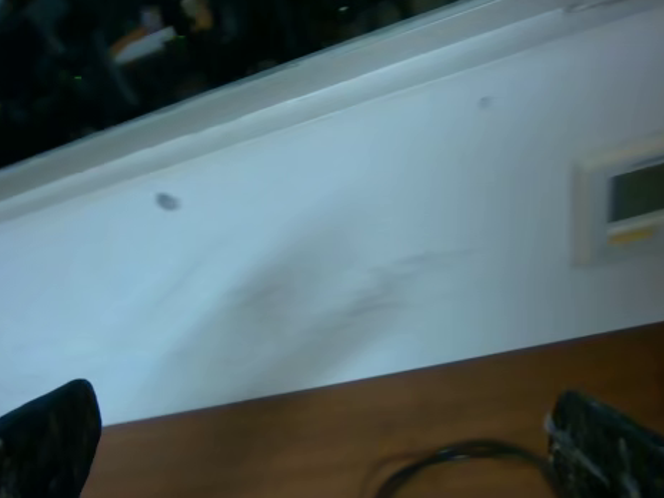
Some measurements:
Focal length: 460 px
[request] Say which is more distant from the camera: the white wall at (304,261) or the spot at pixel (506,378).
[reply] the spot at pixel (506,378)
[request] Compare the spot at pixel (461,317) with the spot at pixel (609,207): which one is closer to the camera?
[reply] the spot at pixel (609,207)
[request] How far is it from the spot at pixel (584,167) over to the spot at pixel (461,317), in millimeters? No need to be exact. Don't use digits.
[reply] two hundred seven millimetres
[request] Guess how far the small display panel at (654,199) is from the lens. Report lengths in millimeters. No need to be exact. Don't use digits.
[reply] four hundred three millimetres
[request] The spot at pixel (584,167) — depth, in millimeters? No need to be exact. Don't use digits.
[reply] three hundred eighty-two millimetres
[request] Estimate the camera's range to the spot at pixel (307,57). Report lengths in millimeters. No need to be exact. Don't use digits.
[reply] three hundred sixty-four millimetres
